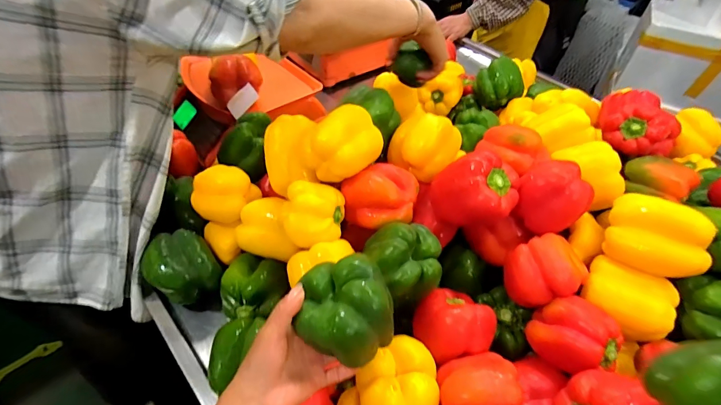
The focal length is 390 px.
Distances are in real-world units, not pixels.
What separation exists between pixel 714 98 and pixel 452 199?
1.963 meters

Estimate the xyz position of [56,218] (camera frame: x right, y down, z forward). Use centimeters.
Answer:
(-41.8, 2.2, 54.1)

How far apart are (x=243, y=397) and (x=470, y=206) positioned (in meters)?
0.318

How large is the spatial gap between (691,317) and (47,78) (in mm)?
817

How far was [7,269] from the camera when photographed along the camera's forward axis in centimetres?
54.3

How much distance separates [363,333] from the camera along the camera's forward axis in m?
0.339

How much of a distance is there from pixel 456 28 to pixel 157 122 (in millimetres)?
1008

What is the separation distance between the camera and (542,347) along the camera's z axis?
47.5 centimetres

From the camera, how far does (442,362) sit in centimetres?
46.7

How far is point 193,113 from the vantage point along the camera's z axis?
859mm

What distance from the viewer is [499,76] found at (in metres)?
0.814

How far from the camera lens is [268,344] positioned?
34.4 centimetres

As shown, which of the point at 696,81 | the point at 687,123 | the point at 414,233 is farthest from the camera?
the point at 696,81

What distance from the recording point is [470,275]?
57.0 centimetres

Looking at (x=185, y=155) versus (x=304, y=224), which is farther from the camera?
(x=185, y=155)

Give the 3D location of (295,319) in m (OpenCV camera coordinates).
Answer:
(-0.059, 0.107, 0.359)

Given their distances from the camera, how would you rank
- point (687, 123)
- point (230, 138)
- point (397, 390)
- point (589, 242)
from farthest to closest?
point (687, 123)
point (230, 138)
point (589, 242)
point (397, 390)

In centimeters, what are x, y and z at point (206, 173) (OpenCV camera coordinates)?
(-23.1, -4.4, 59.3)

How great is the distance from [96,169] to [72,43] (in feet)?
0.553

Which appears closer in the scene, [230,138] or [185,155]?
[230,138]

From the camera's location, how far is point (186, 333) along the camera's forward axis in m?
0.578

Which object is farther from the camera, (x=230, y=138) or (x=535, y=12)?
(x=535, y=12)

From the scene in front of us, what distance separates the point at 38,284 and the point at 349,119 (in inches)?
19.59
